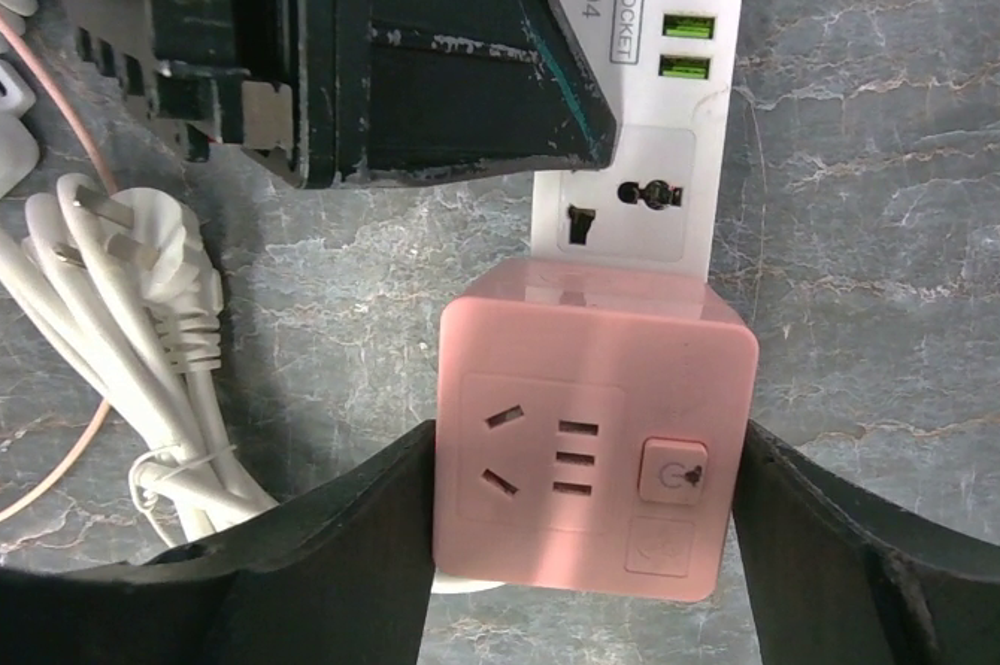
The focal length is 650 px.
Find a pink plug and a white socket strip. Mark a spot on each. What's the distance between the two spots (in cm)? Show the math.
Pink plug: at (600, 357), depth ≈ 11.7 cm
White socket strip: at (627, 216), depth ≈ 17.1 cm
Offset in the image plane ≈ 3.8 cm
Depth offset = 17.1 − 11.7 = 5.4 cm
Distance = √(offset in the image plane² + depth offset²) = √(3.8² + 5.4²) = 6.6 cm
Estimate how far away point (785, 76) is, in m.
0.188
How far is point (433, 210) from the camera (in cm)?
20.4
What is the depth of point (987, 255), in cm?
19.7
